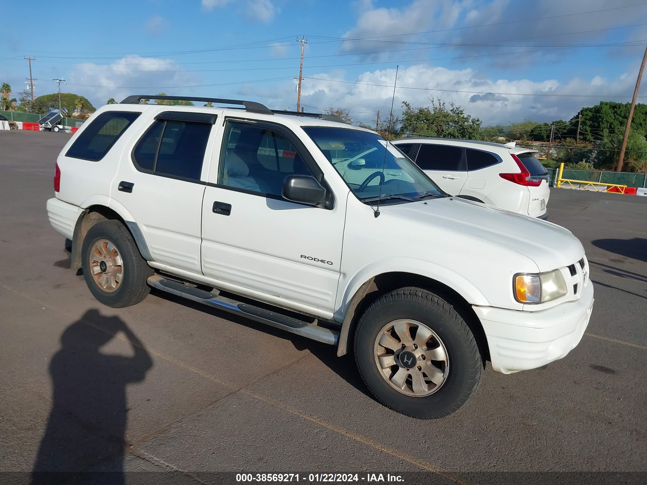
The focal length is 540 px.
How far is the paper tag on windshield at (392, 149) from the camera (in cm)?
513.7
